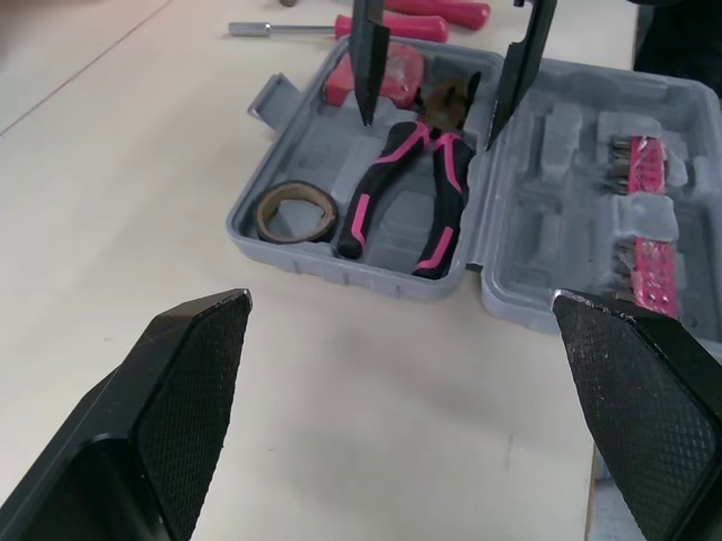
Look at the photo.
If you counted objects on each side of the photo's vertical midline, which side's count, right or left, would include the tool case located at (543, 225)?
Right
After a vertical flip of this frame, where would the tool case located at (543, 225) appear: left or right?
Right
